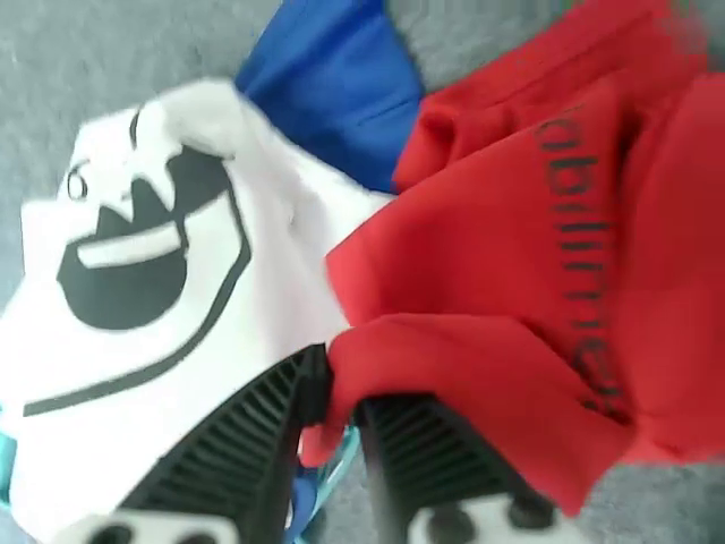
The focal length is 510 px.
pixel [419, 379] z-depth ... 11.2 cm
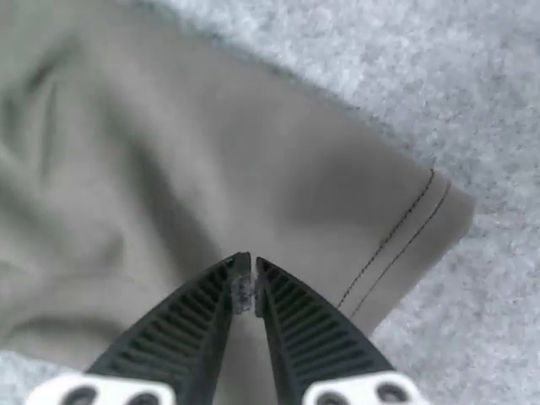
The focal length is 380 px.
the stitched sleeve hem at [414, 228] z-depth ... 14.8 cm
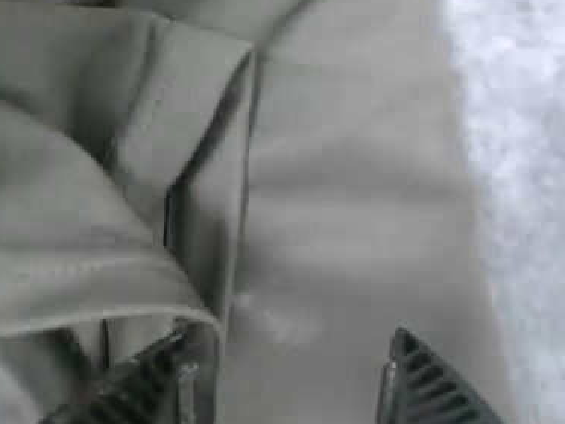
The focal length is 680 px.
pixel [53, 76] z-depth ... 14.0 cm
